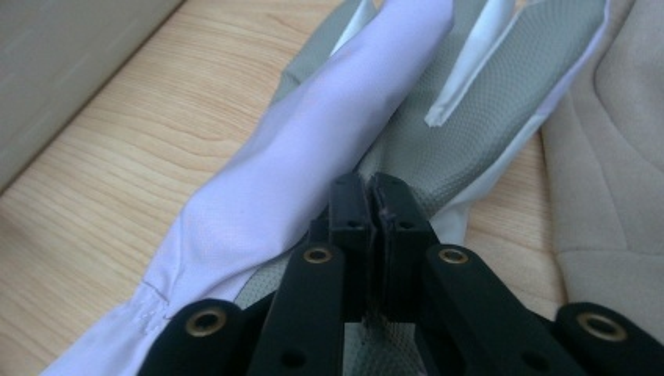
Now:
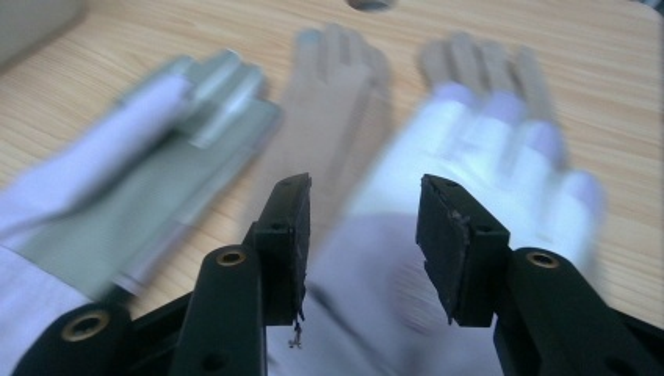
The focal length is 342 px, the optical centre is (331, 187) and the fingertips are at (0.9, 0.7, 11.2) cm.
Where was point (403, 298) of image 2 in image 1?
out of view
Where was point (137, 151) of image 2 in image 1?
[378, 127]
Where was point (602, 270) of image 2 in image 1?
out of view
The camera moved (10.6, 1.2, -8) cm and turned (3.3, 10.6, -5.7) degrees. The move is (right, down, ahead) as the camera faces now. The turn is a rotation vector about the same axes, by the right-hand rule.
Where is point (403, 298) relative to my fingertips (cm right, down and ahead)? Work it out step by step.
Match in image 1: out of view, so can't triangulate
Depth by eye ≈ 13.7 cm
Right of the camera = (x - centre x) * depth / focal length = (403 - 331) * 13.7 / 342 = 2.9 cm
Down from the camera = (y - centre y) * depth / focal length = (298 - 187) * 13.7 / 342 = 4.4 cm
From the fingertips = (right, down, depth) - fingertips = (2.9, 4.4, 13.7) - (0.9, 0.7, 11.2) = (2.0, 3.7, 2.5) cm
Between the fingers? no
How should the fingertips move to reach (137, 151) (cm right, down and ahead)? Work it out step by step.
Match in image 1: (378, 127)
Lens distortion: small
Without the rotation = (378, 127) rotated by (-3.3, -10.6, 5.7) degrees = (319, 149)
Shift in x = 319 - 137 = 182 px
Pixels from centre = 319 - 331 = -12 px
Depth = (focal length * move right - pixels from centre * move ahead) / shift = (342 * 10.6 - (-12) * (-8)) / 182 = (3625.2 - 96) / 182 = 3529.2 / 182 = 19.4 cm
Right of the camera = (x - centre x) * depth / focal length = (137 - 331) * 19.4 / 342 = -11.0 cm
Down from the camera = (y - centre y) * depth / focal length = (151 - 187) * 19.4 / 342 = -2.0 cm
From the fingertips = (right, down, depth) - fingertips = (-11.0, -2.0, 19.4) - (0.9, 0.7, 11.2) = (-11.9, -2.7, 8.2) cm
Between the fingers? no
